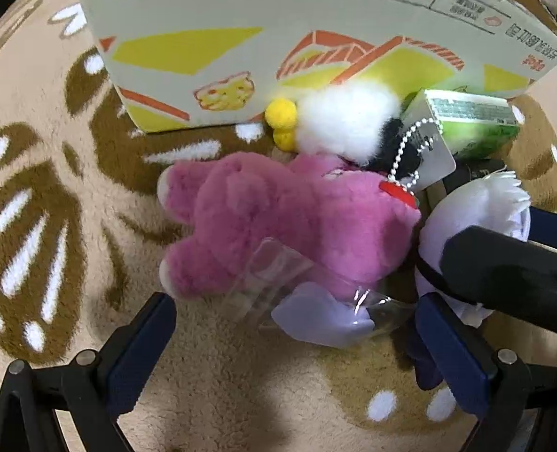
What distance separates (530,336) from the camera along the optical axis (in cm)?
15.0

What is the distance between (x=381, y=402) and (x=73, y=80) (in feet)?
0.941

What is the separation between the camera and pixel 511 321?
5.99 inches

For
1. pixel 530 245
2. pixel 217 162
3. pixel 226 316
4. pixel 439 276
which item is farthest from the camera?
pixel 226 316

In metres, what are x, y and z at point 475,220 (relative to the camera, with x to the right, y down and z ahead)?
(0.069, -0.001, 0.086)

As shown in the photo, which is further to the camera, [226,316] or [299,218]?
[226,316]

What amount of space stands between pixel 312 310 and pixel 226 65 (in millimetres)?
103

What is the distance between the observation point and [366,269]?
112 mm

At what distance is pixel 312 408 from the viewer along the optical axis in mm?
132

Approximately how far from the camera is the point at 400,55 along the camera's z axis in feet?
0.336

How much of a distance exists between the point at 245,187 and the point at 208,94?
5.4 cm

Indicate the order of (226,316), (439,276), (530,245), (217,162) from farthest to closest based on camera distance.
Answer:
(226,316) > (217,162) > (439,276) > (530,245)

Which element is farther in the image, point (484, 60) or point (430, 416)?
point (430, 416)

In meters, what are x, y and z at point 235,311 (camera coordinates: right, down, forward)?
(-0.021, 0.042, 0.137)

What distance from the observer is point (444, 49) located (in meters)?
0.096

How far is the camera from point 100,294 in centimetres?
13.0

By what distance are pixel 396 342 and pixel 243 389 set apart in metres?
0.087

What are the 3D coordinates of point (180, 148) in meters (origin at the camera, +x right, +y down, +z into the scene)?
(-0.055, -0.043, 0.150)

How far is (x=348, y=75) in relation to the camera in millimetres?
117

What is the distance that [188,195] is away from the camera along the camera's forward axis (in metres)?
0.118

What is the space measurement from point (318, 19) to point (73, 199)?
0.154m

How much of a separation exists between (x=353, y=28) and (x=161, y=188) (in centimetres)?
10.5
